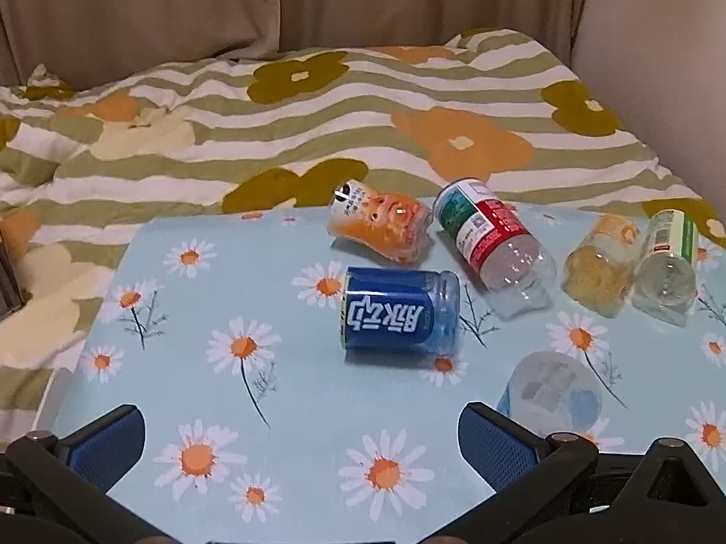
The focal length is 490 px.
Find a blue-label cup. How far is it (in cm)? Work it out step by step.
Location: (400, 317)
Edges: (341, 309), (458, 315)
Apparent size = √((458 - 341)² + (315 - 309)²) = 117 px
Actual size ≈ 8.3 cm
Distance from the camera = focal length × actual size / apparent size = 490 × 8.3 / 117 = 34.8 cm
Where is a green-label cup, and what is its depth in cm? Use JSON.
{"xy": [668, 260], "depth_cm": 35.0}
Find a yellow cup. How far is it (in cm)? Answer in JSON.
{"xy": [599, 264], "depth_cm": 36.3}
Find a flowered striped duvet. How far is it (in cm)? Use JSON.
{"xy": [246, 126], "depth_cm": 103.1}
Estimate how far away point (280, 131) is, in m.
0.987
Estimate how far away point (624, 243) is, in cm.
36.6
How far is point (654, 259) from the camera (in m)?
0.361
